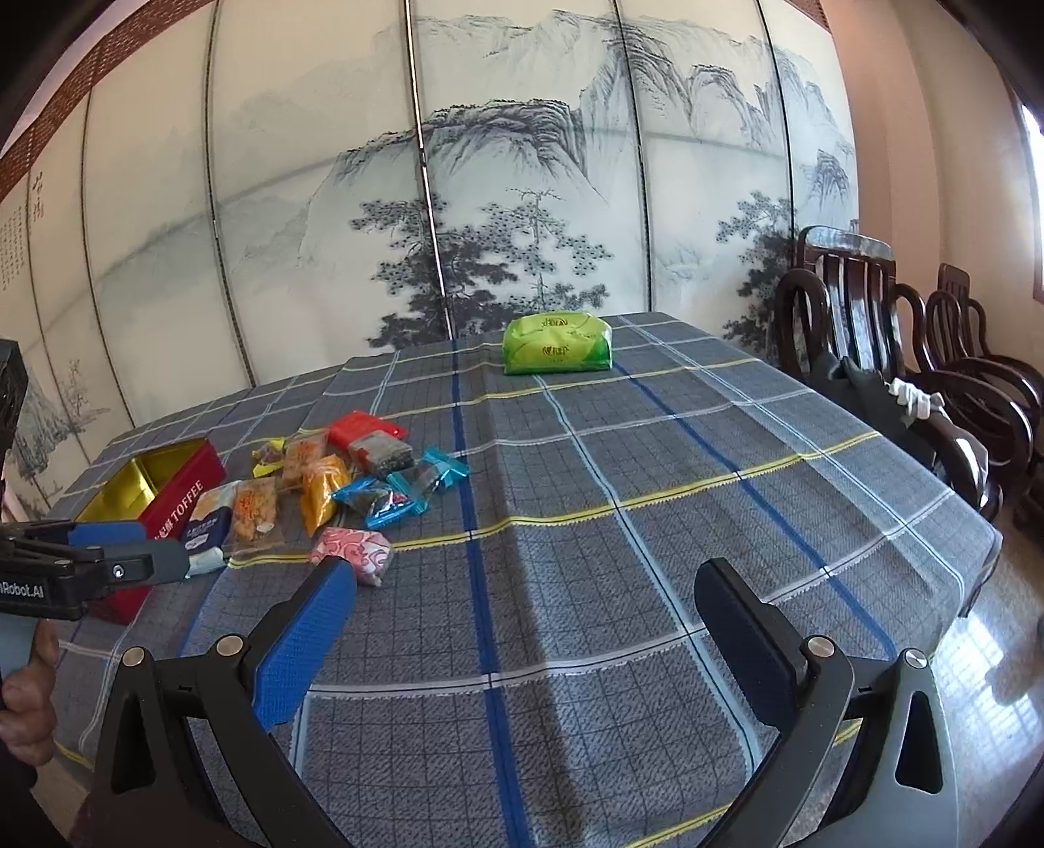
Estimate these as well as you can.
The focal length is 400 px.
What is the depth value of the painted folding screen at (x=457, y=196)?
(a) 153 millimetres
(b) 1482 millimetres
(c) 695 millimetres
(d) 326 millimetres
(c) 695 millimetres

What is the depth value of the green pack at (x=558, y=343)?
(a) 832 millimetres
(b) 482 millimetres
(b) 482 millimetres

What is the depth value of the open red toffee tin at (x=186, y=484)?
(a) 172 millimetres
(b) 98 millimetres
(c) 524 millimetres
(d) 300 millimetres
(d) 300 millimetres

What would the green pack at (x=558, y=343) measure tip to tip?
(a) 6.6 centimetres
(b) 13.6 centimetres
(b) 13.6 centimetres

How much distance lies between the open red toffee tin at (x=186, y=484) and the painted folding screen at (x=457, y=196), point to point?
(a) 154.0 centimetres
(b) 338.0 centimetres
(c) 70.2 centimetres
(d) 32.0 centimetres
(c) 70.2 centimetres

